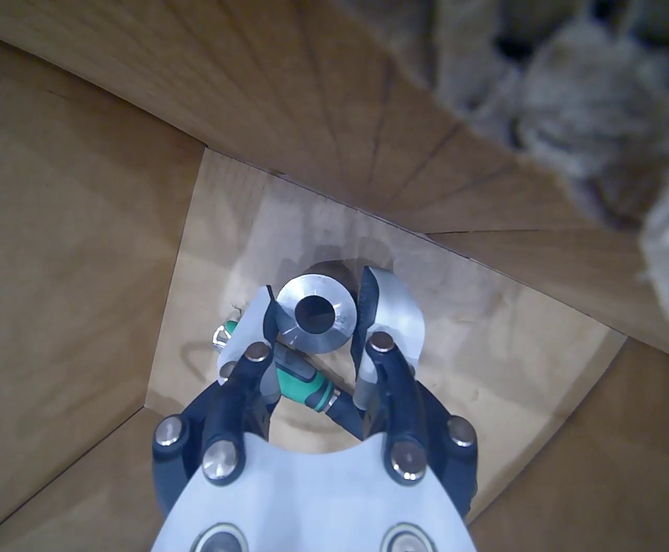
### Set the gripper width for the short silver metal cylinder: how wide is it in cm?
3.6 cm

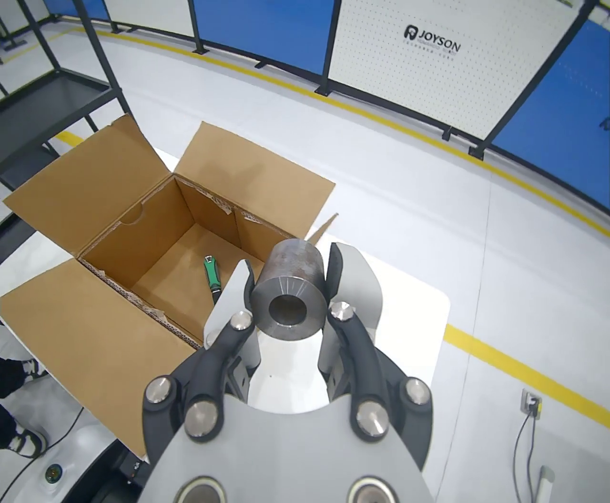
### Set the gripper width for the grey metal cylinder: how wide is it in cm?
3.5 cm

